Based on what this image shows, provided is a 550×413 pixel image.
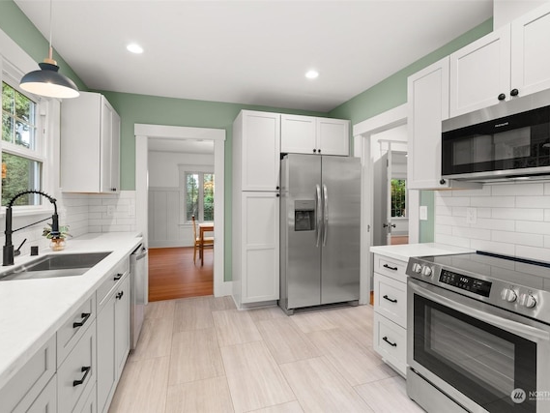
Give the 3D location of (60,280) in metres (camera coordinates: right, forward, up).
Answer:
(-1.02, 1.41, -0.35)

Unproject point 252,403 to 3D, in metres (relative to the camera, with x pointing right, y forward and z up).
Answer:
(-0.14, 1.90, -1.27)

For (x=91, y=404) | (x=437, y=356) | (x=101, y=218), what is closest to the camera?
(x=91, y=404)

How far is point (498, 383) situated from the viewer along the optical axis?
1394mm

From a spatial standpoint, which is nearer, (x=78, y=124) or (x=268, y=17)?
(x=268, y=17)

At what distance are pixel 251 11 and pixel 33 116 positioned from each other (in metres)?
1.96

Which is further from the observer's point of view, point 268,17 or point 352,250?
point 352,250

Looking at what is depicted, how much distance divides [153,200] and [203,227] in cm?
260

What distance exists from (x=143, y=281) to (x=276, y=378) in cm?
173

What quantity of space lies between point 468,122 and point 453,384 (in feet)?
5.01

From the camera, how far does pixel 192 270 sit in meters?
5.42

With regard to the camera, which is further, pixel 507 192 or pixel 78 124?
pixel 78 124

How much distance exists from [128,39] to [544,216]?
324 centimetres

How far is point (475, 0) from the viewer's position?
6.47 ft

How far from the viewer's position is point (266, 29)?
7.57 ft

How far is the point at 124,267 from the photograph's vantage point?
7.30 feet

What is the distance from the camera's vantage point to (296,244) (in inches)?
131

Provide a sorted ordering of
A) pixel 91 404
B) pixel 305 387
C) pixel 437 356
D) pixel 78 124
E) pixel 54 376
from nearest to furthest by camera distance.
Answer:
pixel 54 376 → pixel 91 404 → pixel 437 356 → pixel 305 387 → pixel 78 124

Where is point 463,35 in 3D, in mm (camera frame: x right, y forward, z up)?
(1497, 2364, 1359)

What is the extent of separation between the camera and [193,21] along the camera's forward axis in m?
2.21

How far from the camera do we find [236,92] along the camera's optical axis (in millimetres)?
3598

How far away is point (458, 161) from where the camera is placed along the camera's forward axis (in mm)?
1930

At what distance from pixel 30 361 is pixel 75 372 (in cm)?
43
